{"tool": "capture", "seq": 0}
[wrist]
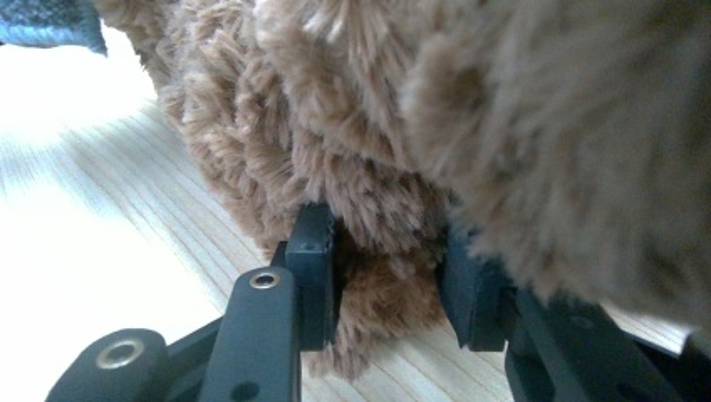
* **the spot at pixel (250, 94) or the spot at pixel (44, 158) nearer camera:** The spot at pixel (250, 94)
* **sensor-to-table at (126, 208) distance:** 19 cm
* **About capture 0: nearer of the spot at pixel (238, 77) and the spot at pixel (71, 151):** The spot at pixel (238, 77)
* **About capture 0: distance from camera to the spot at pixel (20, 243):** 18 cm
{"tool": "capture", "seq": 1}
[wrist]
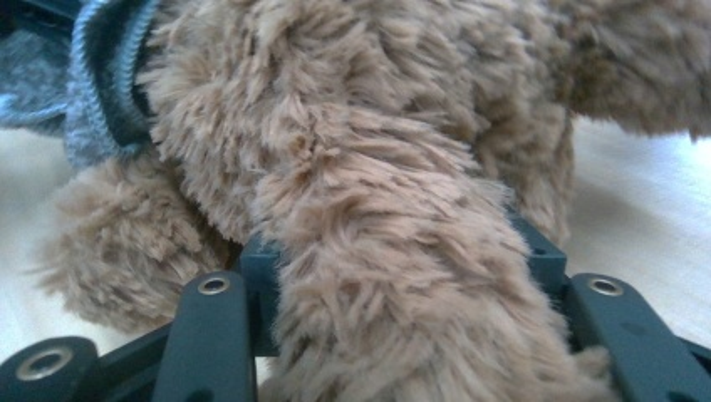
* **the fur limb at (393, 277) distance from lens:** 6 cm
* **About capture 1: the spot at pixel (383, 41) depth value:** 8 cm
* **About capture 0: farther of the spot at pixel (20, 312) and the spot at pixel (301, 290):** The spot at pixel (20, 312)
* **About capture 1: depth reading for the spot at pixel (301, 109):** 8 cm
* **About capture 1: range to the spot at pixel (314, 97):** 8 cm
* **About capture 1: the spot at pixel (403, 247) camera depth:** 7 cm
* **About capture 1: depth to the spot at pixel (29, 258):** 18 cm
